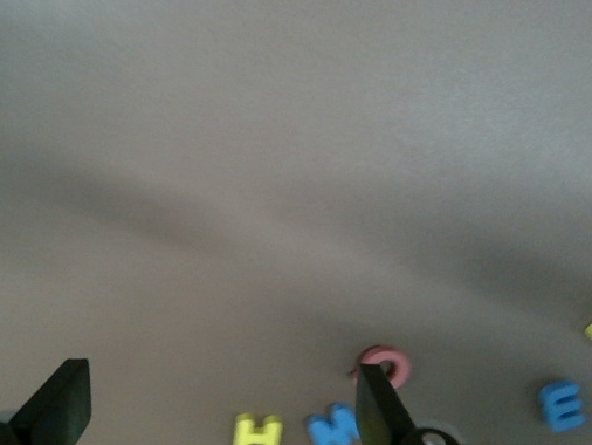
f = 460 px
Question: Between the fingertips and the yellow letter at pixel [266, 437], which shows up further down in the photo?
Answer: the yellow letter at pixel [266, 437]

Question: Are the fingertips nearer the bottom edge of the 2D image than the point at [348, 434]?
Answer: no

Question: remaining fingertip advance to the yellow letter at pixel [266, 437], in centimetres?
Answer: 15.7 centimetres

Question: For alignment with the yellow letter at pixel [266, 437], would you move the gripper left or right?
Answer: right

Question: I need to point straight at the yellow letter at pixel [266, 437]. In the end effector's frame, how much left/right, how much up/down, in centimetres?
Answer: right: 2.0 centimetres, down: 11.6 centimetres

